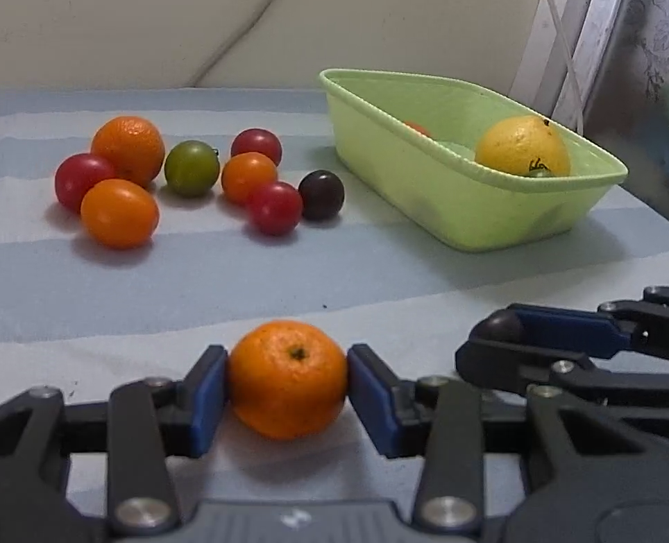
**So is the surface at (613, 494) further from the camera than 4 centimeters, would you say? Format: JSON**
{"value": true}

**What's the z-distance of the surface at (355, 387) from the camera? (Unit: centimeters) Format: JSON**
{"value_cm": 13.5}

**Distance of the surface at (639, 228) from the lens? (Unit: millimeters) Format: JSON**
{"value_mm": 363}

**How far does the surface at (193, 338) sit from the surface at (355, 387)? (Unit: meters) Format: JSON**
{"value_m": 0.069}

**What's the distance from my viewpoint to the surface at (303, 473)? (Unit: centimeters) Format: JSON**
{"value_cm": 14.2}

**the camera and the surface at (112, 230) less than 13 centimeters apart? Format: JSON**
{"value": false}

